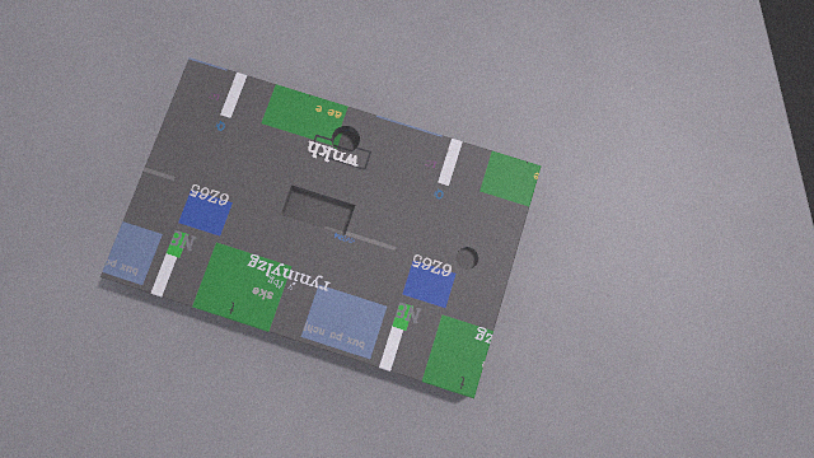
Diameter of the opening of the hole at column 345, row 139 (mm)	14 mm
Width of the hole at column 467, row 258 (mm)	11 mm
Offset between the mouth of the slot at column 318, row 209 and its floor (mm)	6 mm
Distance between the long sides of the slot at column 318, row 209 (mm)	16 mm
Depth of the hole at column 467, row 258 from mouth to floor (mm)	4 mm
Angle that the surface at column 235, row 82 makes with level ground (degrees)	0 degrees
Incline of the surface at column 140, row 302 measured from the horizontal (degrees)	0 degrees
